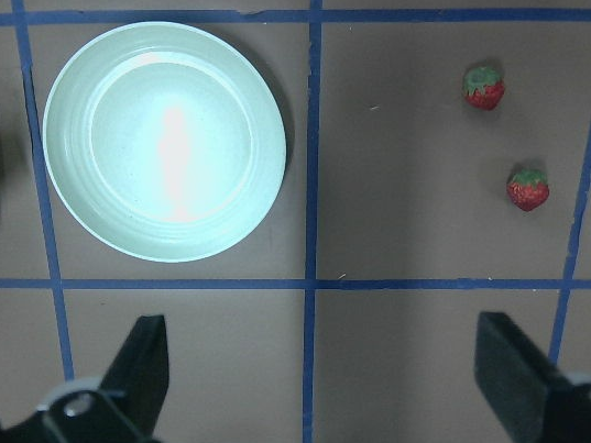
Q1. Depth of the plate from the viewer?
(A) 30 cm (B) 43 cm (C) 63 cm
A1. B

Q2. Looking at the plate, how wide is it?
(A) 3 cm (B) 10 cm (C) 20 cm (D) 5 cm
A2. C

